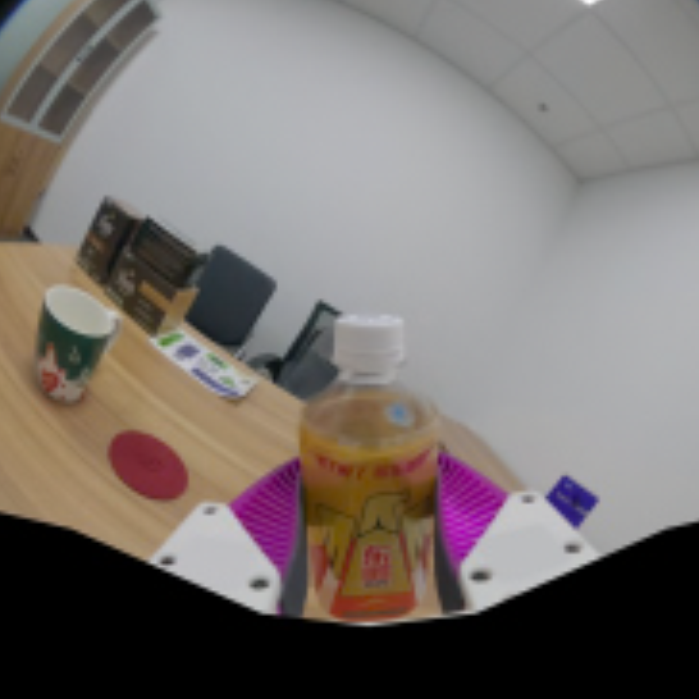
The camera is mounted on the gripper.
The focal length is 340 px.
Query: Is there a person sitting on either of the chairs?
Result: No, nobody is visible.
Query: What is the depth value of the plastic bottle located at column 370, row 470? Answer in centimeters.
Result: approx. 10 cm
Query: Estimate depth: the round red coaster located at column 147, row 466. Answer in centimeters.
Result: approx. 27 cm
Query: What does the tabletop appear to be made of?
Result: The tabletop appears to be made of wood or a wood-effect laminate.
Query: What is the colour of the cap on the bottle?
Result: White.
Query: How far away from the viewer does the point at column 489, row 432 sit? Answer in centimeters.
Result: approx. 154 cm
